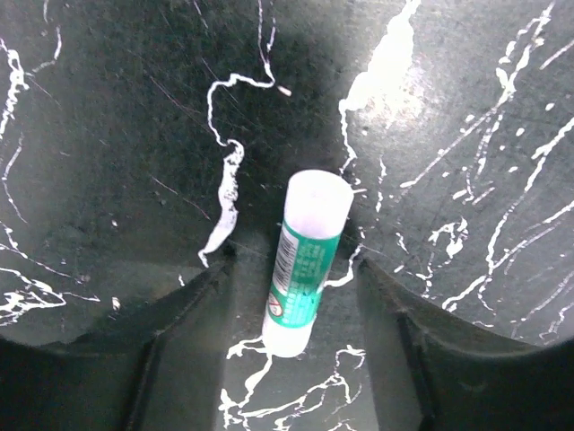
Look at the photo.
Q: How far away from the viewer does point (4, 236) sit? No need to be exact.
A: About 13 centimetres
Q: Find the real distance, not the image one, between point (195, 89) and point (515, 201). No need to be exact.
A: About 12 centimetres
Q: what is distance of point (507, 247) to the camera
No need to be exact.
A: About 16 centimetres
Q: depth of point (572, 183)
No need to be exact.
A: About 14 centimetres
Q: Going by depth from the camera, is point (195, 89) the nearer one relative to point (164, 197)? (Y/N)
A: Y
